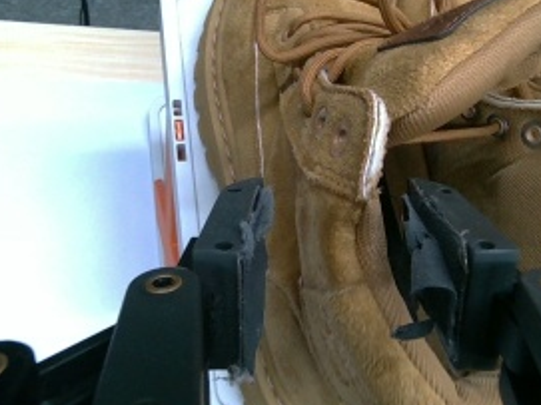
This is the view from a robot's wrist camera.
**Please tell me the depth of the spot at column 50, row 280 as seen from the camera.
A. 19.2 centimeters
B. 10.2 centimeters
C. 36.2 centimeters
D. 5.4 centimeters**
C

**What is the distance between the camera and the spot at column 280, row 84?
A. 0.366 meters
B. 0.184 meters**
B

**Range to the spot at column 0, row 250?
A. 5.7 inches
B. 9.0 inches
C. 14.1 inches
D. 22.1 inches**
C

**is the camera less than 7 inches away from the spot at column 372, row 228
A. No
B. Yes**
B

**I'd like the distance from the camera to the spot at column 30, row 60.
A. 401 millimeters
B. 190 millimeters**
A

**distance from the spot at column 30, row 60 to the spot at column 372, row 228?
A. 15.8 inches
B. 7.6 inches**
A

